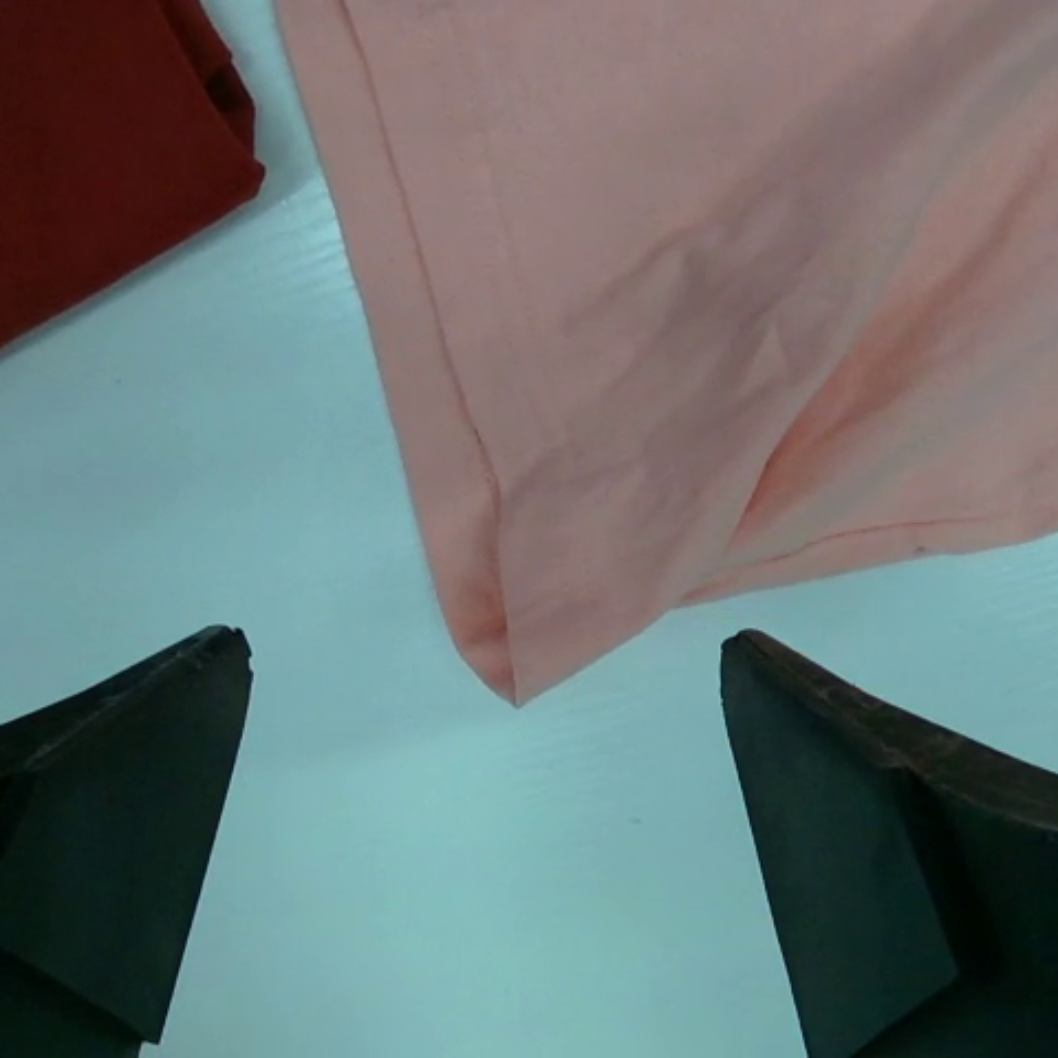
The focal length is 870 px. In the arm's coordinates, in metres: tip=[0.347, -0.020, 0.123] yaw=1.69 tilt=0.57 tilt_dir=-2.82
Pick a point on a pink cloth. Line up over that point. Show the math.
Pink cloth: at (757, 292)
Where the gripper would land: (543, 475)
Error right in the image ≈ 0.056 m
Error up in the image ≈ 0.051 m
Image right, in the arm's axes = (cos(yaw), sin(yaw)) = (cos(1.69), sin(1.69)) = (-0.119, 0.993)
Image up, in the arm's axes = (-sin(yaw), cos(yaw)) = (-0.993, -0.119)
Move = error right × image right + error up × image up = 0.056 × (-0.119, 0.993) + 0.051 × (-0.993, -0.119) = (-0.057, 0.050) m
Target = tip + move = (0.347, -0.020) + (-0.057, 0.050) = (0.290, 0.030) m
Distance to move = √((-0.057)² + 0.050²) = 0.076 m
Lined up already (within 0.02 m)? 0.076 ≥ 0.02, so no
